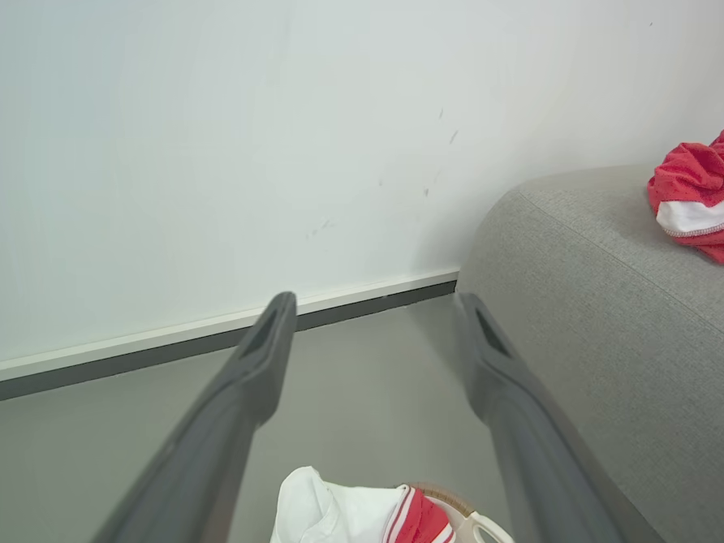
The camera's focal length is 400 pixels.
The depth of point column 443, row 40 is 55 cm.
The depth of point column 409, row 302 is 81 cm.
The depth of the grey seat at column 663, row 347 is 39 cm.
The depth of the cream basket at column 476, row 540 is 36 cm.
